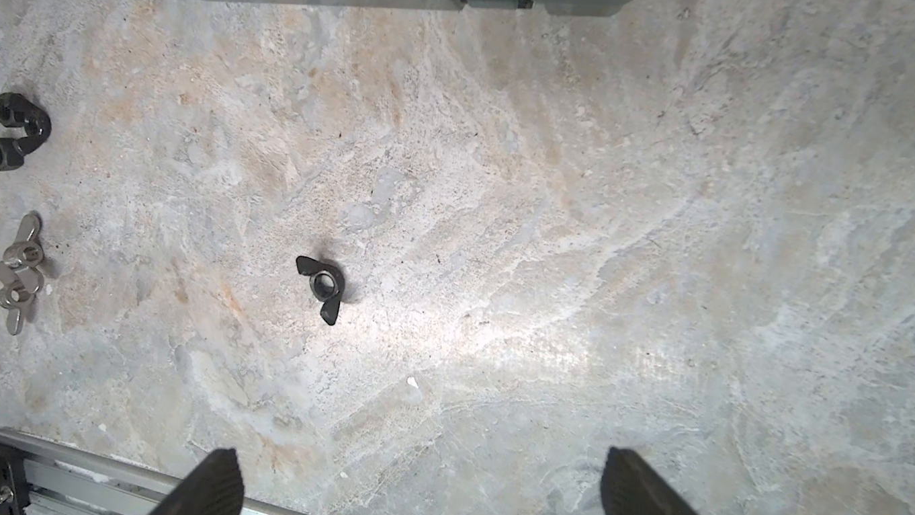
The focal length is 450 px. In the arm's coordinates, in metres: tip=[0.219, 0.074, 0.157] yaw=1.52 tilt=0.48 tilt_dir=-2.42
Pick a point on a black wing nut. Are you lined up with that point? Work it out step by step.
Black wing nut: pixel (324, 284)
Spot straight below the gripper: (513, 283)
Gap right in the image ~ -0.110 m
Gap up in the image ~ -0.010 m
Image right, in the arm's axes = (cos(yaw), sin(yaw)) = (cos(1.52), sin(1.52)) = (0.051, 0.999)
Image up, in the arm's axes = (-sin(yaw), cos(yaw)) = (-0.999, 0.051)
Move = gap right * image right + gap up * image up = -0.110 * (0.051, 0.999) + (-0.010) * (-0.999, 0.051) = (0.004, -0.110) m
New position = tip + move = (0.219, 0.074) + (0.004, -0.110) = (0.223, -0.036) m
Distance to move = sqrt(0.004**2 + (-0.110)**2) = 0.110 m
Lined up (within 0.02 m)? 0.110 >= 0.02, so no
